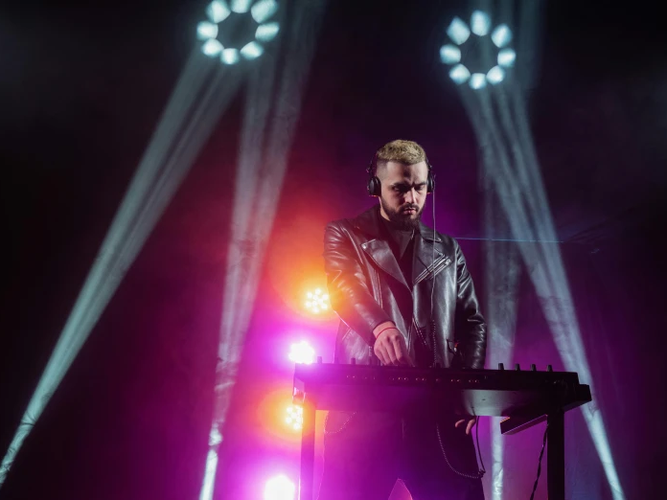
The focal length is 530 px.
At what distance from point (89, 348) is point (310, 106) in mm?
2620

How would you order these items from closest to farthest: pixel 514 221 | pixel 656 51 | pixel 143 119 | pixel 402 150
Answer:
1. pixel 402 150
2. pixel 656 51
3. pixel 143 119
4. pixel 514 221

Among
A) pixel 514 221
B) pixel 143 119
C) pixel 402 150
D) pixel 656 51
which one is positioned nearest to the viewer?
pixel 402 150

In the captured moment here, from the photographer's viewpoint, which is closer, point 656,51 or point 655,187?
point 656,51

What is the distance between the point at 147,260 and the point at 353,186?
193 centimetres

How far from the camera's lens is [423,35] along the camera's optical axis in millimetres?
3516

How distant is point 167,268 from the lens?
4.58m

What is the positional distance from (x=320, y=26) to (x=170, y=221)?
85.0 inches

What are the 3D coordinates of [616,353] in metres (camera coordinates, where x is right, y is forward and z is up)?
(2.50, 4.68, -0.92)

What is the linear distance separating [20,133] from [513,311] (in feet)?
14.4

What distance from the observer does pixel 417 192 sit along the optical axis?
2326 millimetres

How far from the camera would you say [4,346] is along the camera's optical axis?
4.06 m

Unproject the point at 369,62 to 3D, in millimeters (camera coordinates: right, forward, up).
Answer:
(251, 3697, 1313)

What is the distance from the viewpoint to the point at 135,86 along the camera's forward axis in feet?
12.5

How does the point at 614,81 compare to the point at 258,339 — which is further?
the point at 258,339

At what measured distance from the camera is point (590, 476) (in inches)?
175

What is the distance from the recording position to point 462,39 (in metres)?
3.60

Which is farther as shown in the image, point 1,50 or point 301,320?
point 301,320

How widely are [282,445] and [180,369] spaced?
3.40 ft

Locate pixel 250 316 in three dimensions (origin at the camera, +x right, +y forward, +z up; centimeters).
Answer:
(-72, 456, -58)

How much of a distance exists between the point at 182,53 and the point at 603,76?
9.34 ft

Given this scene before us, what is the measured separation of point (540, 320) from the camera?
4.85 metres

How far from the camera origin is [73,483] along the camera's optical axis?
3.86m
